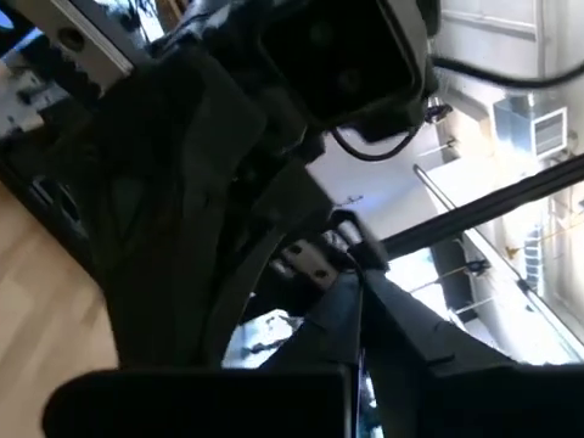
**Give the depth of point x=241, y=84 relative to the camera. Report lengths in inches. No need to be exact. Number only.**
5

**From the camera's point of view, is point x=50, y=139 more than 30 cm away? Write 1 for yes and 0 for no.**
1

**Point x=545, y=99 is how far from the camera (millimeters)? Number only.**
2830

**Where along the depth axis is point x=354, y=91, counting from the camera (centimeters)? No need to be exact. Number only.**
13

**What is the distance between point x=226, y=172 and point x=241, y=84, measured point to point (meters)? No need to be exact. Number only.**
0.04

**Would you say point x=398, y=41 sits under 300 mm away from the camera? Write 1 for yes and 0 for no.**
1

